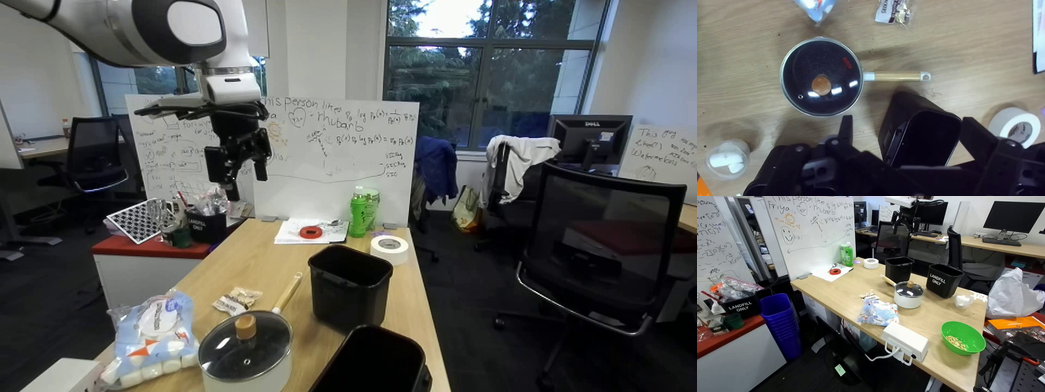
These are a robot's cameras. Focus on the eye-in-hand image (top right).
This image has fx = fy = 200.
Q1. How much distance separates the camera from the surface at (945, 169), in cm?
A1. It's 9.6 cm away.

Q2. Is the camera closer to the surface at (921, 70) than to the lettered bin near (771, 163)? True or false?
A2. False.

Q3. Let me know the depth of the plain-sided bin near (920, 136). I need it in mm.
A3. It's 559 mm away.

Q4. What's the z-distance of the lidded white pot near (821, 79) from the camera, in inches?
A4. It's 14.3 in away.

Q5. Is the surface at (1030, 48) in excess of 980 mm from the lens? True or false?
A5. False.

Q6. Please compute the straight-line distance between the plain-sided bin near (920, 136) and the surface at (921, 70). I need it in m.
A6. Roughly 0.183 m.

